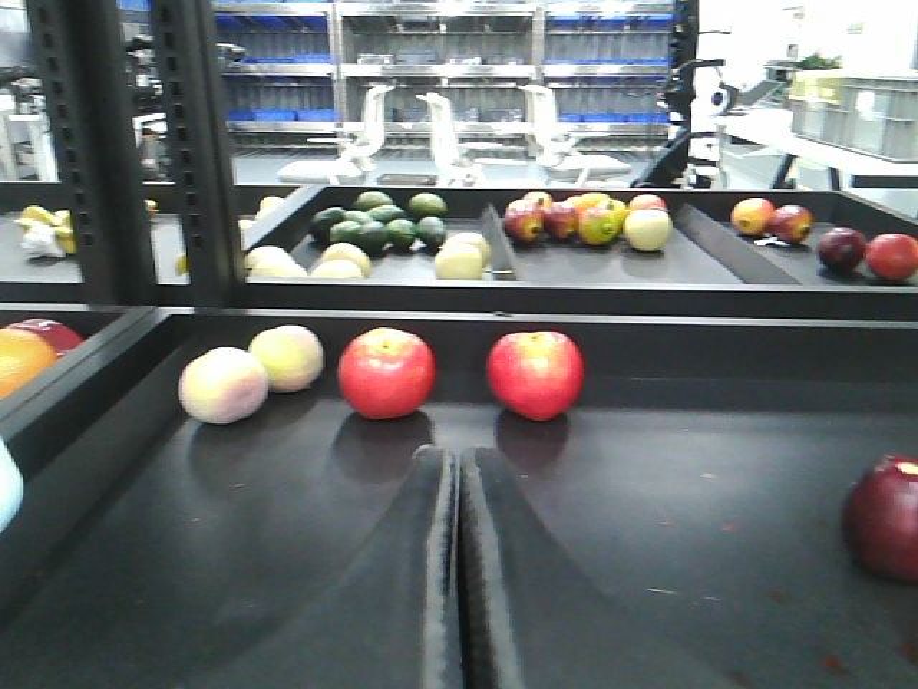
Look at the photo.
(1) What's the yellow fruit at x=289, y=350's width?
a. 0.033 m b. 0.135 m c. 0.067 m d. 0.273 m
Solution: c
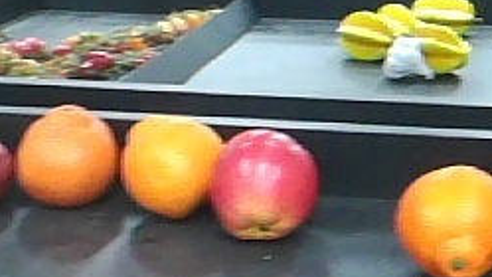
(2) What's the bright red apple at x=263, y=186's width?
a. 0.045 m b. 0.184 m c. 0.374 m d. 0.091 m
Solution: d
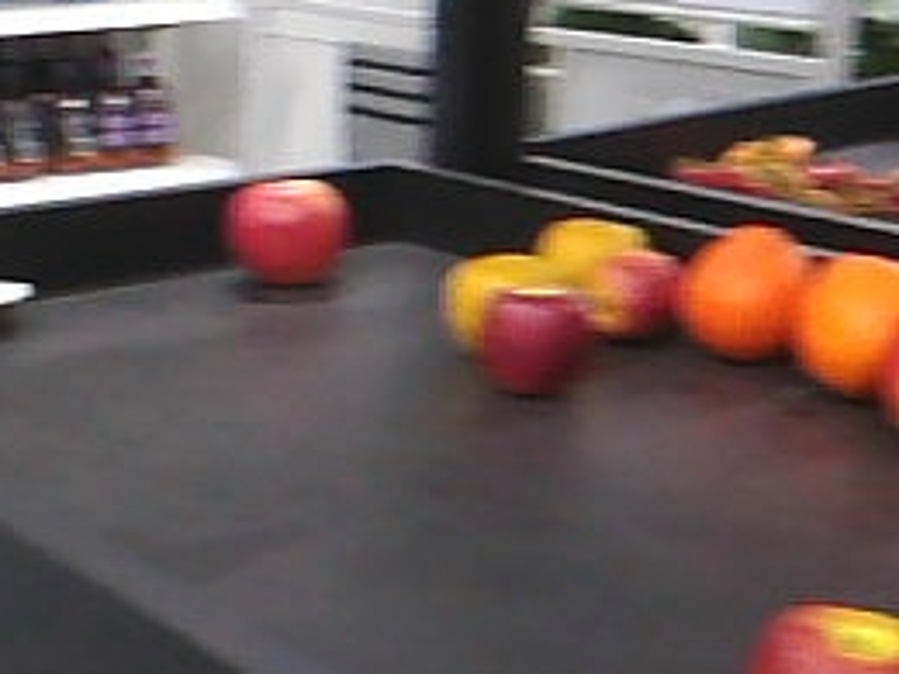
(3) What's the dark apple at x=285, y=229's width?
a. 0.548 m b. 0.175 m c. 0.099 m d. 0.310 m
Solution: c
